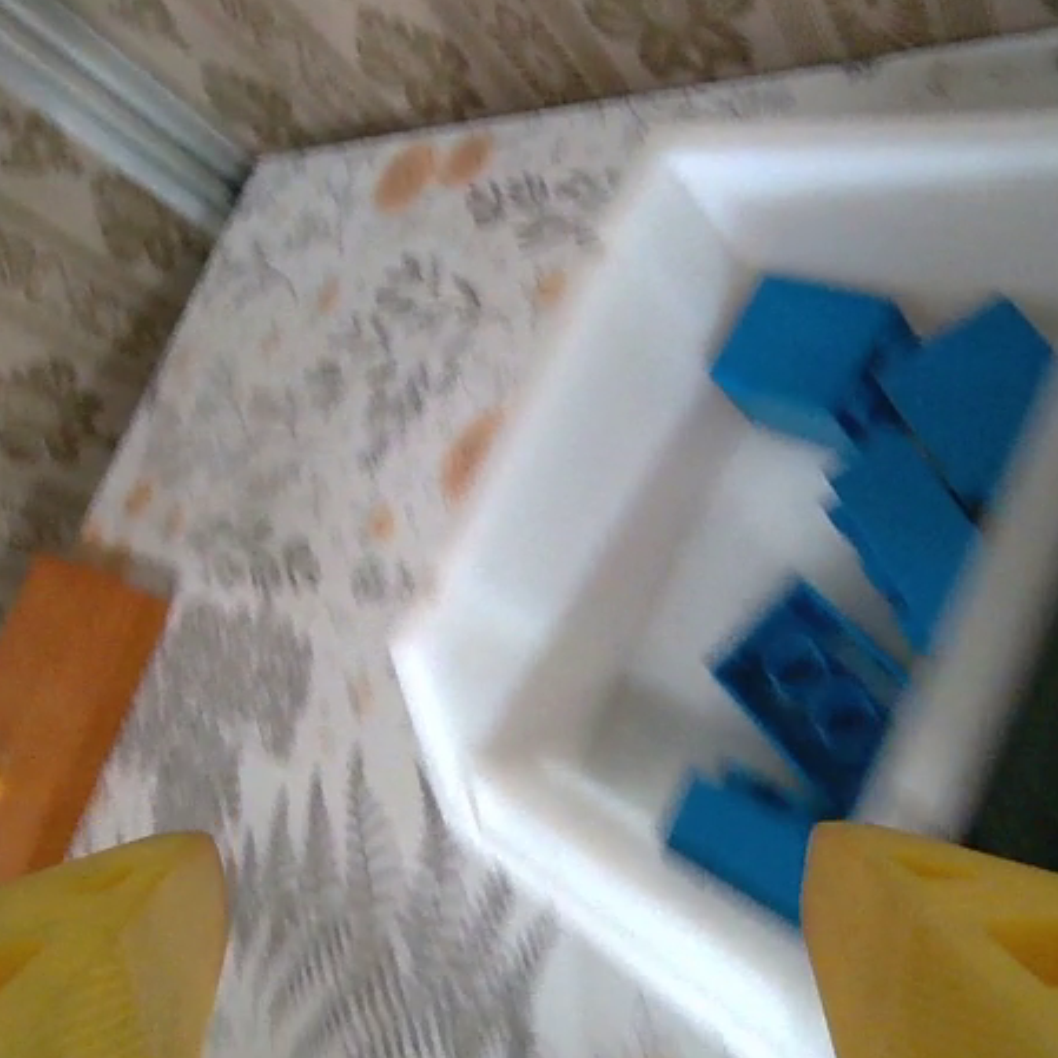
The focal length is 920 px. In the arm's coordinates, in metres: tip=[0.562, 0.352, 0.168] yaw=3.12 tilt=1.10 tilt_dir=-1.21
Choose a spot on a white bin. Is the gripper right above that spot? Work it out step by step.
White bin: at (521, 571)
Where the gripper would land: (915, 964)
Error right in the picture ≈ -0.056 m
Error up in the picture ≈ 0.087 m
Picture right, in the arm's axes = (cos(yaw), sin(yaw)) = (cos(3.12), sin(3.12)) = (-1.000, 0.022)
Picture up, in the arm's axes = (-sin(yaw), cos(yaw)) = (-0.022, -1.000)
Move = error right × picture right + error up × picture up = -0.056 × (-1.000, 0.022) + 0.087 × (-0.022, -1.000) = (0.054, -0.088) m
Target = tip + move = (0.562, 0.352) + (0.054, -0.088) = (0.616, 0.264) m
Length of the move = √(0.054² + (-0.088)²) = 0.103 m
Lined up (within 0.02 m)? 0.103 ≥ 0.02, so no
